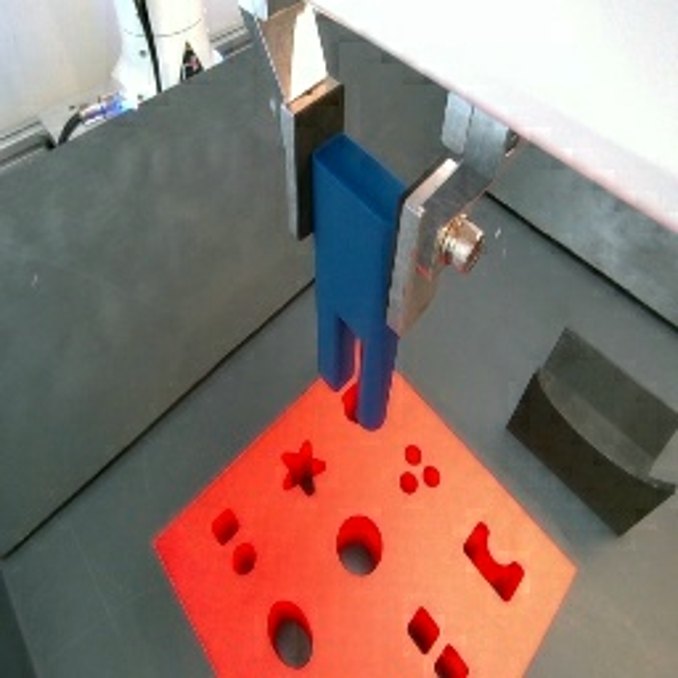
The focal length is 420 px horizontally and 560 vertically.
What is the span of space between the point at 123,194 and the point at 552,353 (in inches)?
17.49

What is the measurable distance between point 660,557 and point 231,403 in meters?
0.409

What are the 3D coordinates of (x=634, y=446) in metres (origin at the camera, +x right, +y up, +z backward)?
(0.301, -0.078, -0.408)

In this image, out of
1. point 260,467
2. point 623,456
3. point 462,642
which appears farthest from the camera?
point 623,456

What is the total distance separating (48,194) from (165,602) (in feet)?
0.930

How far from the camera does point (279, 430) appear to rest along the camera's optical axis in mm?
360

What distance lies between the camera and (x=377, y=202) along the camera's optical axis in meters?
0.133

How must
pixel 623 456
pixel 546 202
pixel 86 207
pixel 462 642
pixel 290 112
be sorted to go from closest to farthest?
pixel 290 112 < pixel 462 642 < pixel 86 207 < pixel 623 456 < pixel 546 202

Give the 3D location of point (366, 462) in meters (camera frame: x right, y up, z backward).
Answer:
(0.030, -0.075, -0.347)

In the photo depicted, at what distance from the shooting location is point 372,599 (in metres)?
0.297

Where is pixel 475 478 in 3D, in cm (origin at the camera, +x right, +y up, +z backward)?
(11.9, -8.4, -34.1)

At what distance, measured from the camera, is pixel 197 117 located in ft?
1.407

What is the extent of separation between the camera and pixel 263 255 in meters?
0.468

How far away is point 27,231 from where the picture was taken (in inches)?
13.97

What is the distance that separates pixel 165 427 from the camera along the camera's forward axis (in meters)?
0.416

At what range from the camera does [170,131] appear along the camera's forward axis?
41.5 centimetres

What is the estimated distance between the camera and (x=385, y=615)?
0.292m

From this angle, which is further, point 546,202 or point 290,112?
point 546,202

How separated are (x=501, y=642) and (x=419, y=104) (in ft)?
1.675

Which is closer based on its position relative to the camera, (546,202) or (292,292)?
(292,292)

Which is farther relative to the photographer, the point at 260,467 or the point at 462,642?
the point at 260,467

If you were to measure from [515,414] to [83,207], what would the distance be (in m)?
0.432

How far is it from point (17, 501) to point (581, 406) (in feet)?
1.772
